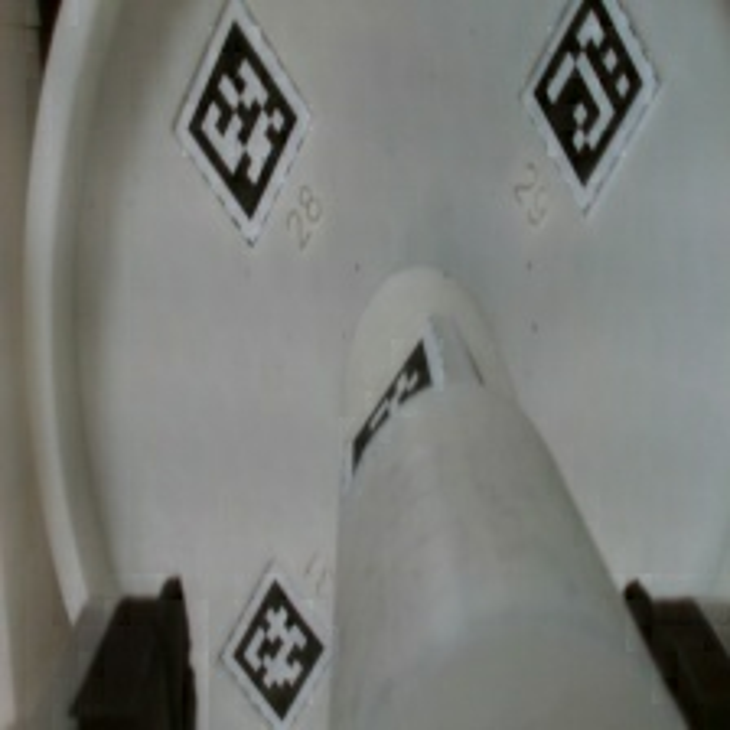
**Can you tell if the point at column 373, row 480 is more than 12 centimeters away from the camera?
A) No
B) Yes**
A

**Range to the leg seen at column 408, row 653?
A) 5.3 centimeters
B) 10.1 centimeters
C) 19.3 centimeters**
A

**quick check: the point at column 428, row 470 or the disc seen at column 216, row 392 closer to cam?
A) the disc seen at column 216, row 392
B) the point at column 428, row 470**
B

